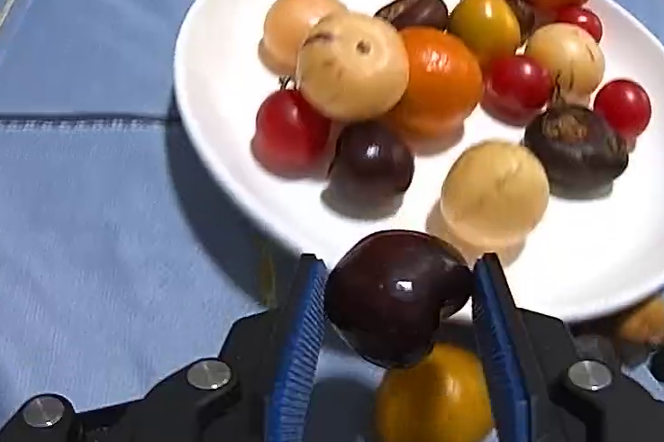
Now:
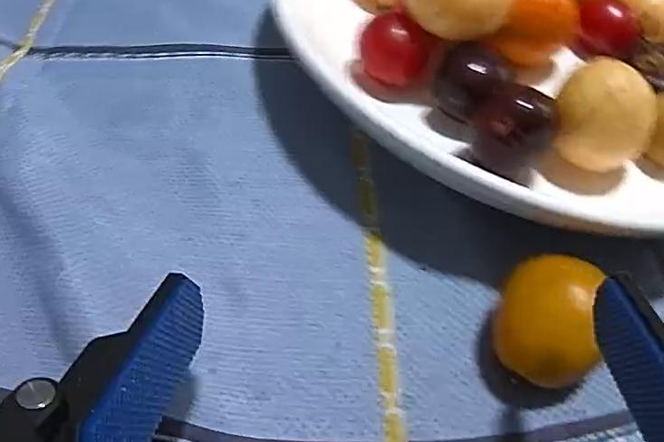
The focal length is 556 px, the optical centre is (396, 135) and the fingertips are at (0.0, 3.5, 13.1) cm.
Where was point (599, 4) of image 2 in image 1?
[511, 62]
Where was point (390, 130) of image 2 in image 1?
[273, 225]
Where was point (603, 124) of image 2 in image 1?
[493, 209]
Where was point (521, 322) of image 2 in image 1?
[398, 413]
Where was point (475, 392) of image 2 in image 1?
out of view
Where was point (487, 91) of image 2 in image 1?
[380, 174]
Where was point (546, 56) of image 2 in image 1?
[451, 123]
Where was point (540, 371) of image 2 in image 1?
out of view
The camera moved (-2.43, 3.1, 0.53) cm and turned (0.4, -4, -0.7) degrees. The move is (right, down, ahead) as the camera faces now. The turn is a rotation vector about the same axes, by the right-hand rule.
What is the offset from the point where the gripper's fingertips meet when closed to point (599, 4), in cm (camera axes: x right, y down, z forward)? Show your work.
In image 1: (511, 62)
Lens distortion: too large to triangulate
Estimated depth ~ 24.8 cm
Right of the camera ~ 9.7 cm
Down from the camera ~ -6.3 cm
From the fingertips = (right, down, depth) - fingertips = (9.7, -6.3, 24.8) - (0.0, 3.5, 13.1) = (9.7, -9.8, 11.7) cm
Between the fingers? no
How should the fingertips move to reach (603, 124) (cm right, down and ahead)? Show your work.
In image 1: (493, 209)
Lens distortion: small
Without the rotation = (493, 209) rotated by (-0.4, 4, 0.7) degrees = (533, 216)
Shift in y = 216 - 124 = 92 px
Pixels from centre = 216 - 135 = 81 px
Depth = (focal length * move down - pixels from centre * move ahead) / shift = (556 * 3.1 - 81 * 0.53) / 92 = (1723.6 - 42.93) / 92 = 1680.67 / 92 = 18.3 cm
Right of the camera ~ 7.2 cm
Down from the camera ~ -0.4 cm
From the fingertips = (right, down, depth) - fingertips = (7.2, -0.4, 18.3) - (0.0, 3.5, 13.1) = (7.2, -3.9, 5.2) cm
Between the fingers? no
